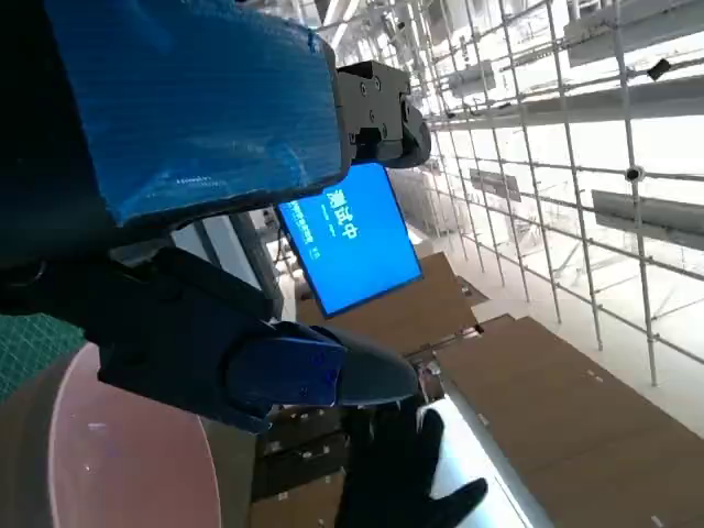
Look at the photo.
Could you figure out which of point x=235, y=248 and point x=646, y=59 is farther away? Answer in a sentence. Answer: From the camera's viewpoint, the farther of point x=235, y=248 and point x=646, y=59 is point x=646, y=59.
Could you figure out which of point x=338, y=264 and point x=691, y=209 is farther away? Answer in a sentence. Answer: From the camera's viewpoint, the farther of point x=338, y=264 and point x=691, y=209 is point x=691, y=209.
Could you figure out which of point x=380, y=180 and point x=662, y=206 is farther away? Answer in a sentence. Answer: From the camera's viewpoint, the farther of point x=380, y=180 and point x=662, y=206 is point x=662, y=206.
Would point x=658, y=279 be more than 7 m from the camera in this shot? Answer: No.
